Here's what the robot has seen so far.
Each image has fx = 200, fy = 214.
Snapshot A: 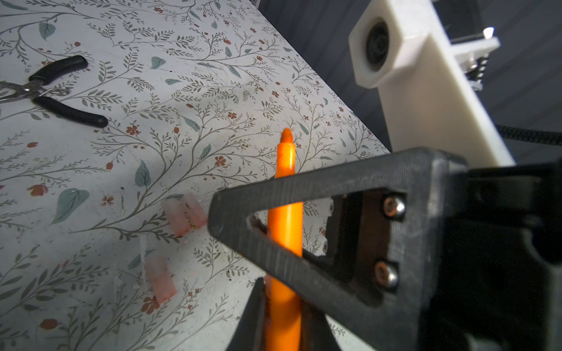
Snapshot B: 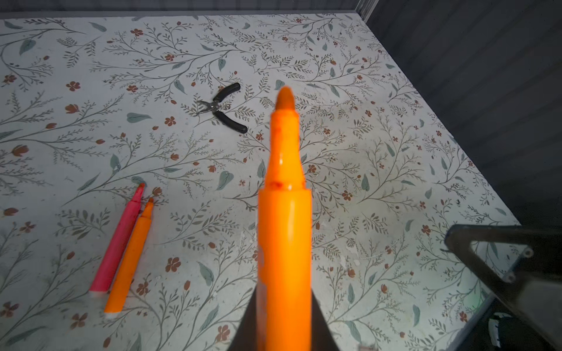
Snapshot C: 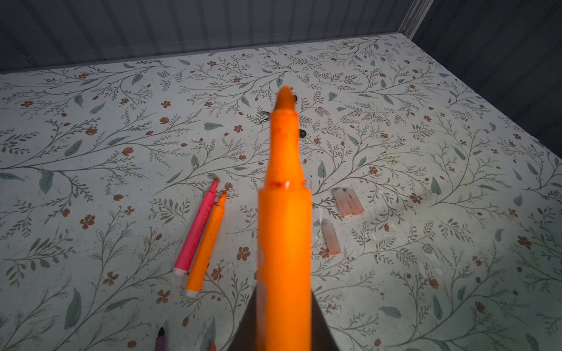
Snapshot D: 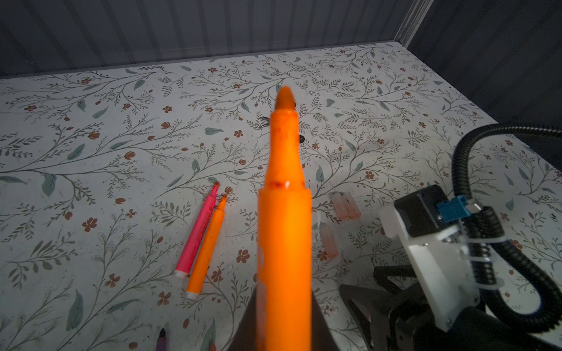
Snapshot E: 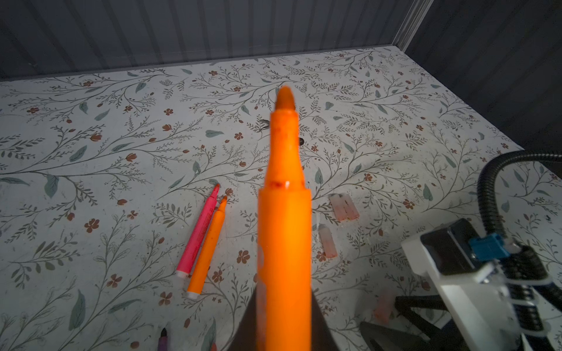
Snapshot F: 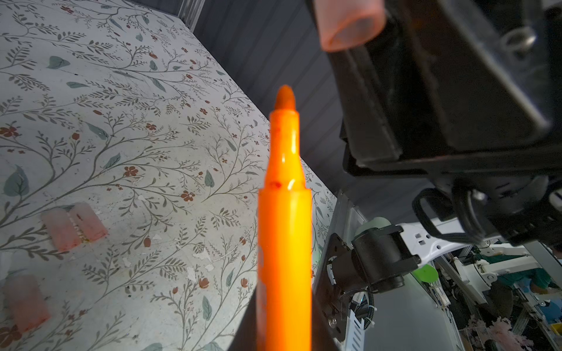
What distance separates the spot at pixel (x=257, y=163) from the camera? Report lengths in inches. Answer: 17.6 inches
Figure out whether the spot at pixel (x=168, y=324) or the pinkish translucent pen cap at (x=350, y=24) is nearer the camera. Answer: The pinkish translucent pen cap at (x=350, y=24)
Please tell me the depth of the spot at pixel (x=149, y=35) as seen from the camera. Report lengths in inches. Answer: 17.6 inches
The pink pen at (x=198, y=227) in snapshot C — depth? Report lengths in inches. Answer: 9.6 inches
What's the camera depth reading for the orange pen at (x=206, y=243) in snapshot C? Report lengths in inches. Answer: 9.3 inches
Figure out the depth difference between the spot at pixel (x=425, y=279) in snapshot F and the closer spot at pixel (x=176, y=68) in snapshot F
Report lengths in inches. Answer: 8.3 inches
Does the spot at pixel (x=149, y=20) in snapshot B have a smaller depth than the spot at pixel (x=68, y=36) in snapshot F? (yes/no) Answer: No
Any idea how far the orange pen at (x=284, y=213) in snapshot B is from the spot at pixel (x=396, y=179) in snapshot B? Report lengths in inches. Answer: 16.2 inches
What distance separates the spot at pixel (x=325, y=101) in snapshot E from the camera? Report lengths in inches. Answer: 17.8 inches
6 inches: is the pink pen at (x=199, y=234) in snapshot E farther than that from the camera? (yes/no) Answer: Yes
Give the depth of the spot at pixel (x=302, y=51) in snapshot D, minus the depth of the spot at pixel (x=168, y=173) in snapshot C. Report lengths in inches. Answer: 9.8 inches
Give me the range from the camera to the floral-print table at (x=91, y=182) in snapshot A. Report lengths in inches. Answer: 7.7 inches
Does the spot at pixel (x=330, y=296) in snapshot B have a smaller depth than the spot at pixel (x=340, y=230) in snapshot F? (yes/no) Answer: Yes
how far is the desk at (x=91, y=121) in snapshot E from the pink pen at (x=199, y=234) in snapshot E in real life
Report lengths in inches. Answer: 11.3 inches
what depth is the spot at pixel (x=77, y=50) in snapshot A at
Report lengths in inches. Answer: 10.0 inches
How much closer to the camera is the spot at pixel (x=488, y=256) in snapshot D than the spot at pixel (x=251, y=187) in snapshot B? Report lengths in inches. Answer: 6.9 inches
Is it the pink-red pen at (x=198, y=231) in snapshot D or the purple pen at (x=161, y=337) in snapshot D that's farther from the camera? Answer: The pink-red pen
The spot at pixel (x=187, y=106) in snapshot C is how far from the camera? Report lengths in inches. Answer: 14.4 inches
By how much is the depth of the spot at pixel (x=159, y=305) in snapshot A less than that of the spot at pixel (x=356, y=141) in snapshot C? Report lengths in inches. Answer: 7.5 inches
